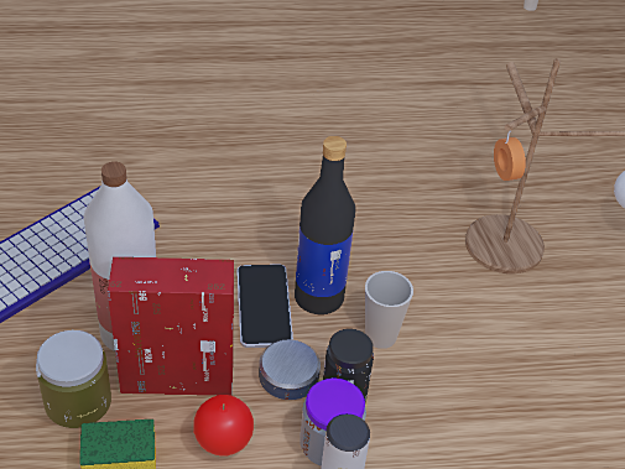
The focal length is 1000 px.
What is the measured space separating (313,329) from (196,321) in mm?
258

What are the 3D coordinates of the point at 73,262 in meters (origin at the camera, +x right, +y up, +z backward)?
(-0.361, -0.043, -1.501)

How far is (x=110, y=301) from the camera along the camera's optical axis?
1222 millimetres

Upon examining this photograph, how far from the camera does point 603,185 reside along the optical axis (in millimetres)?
1727

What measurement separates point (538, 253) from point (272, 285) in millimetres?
428

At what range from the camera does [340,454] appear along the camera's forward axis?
1.176 metres

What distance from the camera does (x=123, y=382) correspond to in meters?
1.342

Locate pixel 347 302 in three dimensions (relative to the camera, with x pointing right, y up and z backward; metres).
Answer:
(0.052, -0.103, -1.502)

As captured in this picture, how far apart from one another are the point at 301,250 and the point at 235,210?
248mm

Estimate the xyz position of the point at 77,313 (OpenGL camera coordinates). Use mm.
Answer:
(-345, -116, -1454)

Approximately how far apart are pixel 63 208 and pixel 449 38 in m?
0.872

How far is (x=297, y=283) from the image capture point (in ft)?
4.813

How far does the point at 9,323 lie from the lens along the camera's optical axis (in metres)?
1.433

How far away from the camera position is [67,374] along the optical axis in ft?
4.093

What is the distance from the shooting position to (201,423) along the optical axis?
126.4 cm

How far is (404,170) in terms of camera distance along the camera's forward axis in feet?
5.650
